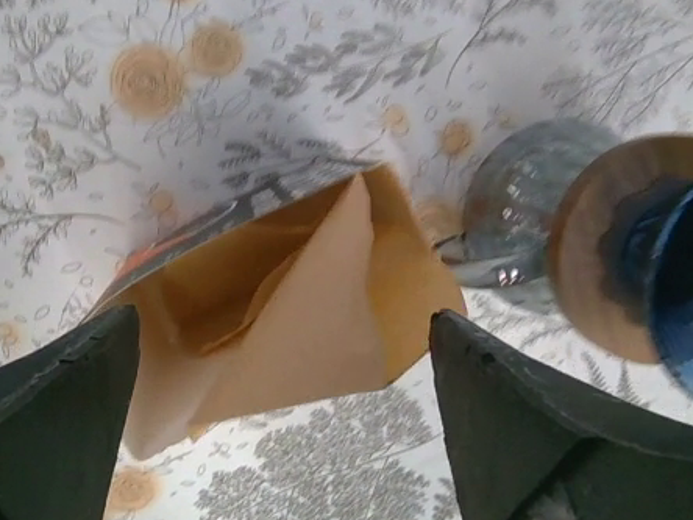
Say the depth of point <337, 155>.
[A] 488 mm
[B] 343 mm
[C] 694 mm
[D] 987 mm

[B] 343 mm

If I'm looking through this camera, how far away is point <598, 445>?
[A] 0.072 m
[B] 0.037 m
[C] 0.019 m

[A] 0.072 m

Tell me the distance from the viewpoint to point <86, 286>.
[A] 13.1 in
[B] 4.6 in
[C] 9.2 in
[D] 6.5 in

[A] 13.1 in

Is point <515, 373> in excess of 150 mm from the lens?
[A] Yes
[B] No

[B] No

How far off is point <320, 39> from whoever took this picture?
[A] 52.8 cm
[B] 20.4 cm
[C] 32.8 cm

[C] 32.8 cm

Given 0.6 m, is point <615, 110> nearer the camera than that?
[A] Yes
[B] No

[A] Yes

